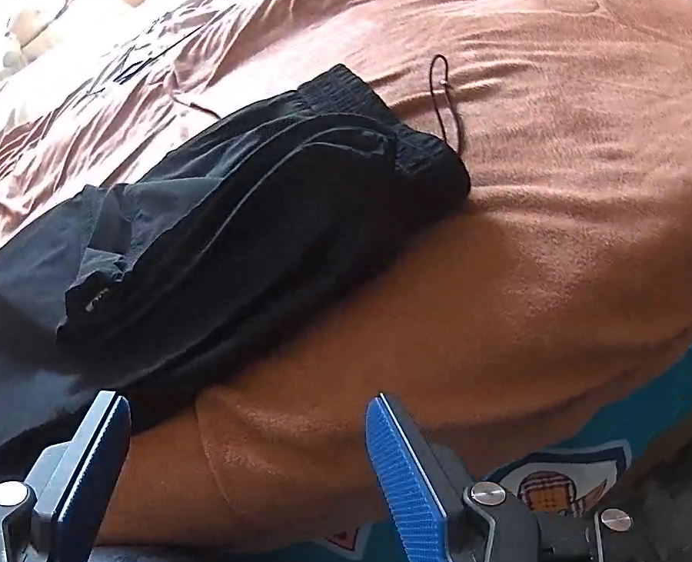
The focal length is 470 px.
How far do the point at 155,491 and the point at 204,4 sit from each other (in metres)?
0.912

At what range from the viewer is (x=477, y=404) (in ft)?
0.766

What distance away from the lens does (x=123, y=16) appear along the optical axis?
1.363 metres

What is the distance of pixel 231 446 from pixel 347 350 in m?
0.079

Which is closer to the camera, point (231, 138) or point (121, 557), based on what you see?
point (121, 557)

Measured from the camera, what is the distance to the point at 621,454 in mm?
365

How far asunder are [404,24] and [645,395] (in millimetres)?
425

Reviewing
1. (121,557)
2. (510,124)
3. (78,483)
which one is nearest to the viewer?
(78,483)

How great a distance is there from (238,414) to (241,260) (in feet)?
0.274

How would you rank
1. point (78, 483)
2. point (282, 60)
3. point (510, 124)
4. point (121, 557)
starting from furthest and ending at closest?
point (282, 60) → point (510, 124) → point (121, 557) → point (78, 483)

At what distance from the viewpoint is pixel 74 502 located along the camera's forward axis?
0.069 m

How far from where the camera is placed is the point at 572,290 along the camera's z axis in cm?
23.5

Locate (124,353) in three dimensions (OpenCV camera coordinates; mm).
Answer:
(-130, 43, 263)

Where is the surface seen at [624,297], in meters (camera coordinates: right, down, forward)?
(0.151, 0.008, 0.229)

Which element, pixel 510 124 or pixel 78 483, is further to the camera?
pixel 510 124

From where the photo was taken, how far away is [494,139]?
0.312 metres

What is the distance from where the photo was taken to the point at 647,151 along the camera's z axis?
259 millimetres

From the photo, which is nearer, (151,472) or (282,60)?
(151,472)

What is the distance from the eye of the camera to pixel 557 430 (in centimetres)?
25.5

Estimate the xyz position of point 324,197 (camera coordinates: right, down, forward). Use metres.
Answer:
(-0.011, -0.044, 0.255)

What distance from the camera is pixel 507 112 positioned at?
324 mm

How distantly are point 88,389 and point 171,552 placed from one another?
112 millimetres

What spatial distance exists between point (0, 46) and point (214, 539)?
1.964 meters
